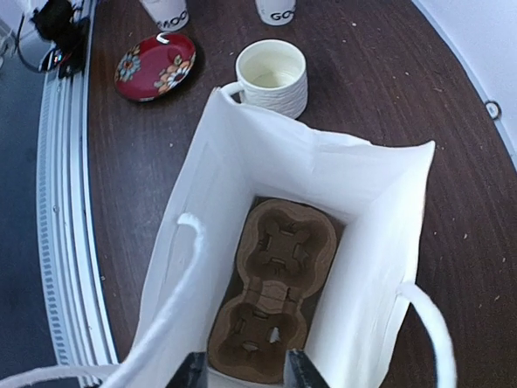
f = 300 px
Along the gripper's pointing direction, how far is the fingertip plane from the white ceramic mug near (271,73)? approximately 39.5 centimeters
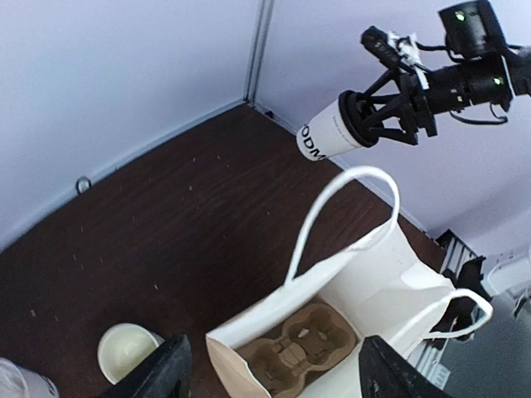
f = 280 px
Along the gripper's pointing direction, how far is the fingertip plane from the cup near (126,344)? approximately 15.8 centimeters
